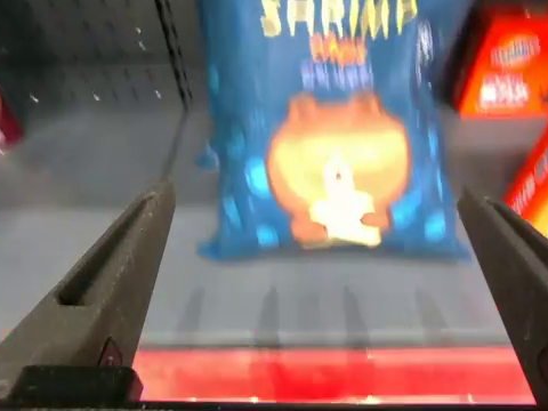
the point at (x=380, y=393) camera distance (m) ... 0.245
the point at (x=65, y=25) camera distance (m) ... 0.391
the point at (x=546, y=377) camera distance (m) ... 0.079
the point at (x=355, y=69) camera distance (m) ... 0.228
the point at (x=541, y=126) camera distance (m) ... 0.387
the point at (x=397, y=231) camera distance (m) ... 0.232
